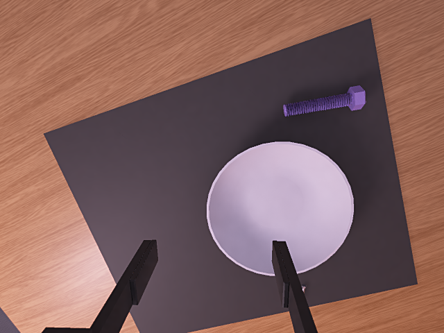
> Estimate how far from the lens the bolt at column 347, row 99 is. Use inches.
12.7
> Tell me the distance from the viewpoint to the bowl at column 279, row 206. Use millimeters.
382
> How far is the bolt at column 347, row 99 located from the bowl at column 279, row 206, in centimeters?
16.5
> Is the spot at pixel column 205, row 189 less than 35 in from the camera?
Yes.
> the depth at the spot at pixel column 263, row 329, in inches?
17.6
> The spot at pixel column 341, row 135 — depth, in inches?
14.0
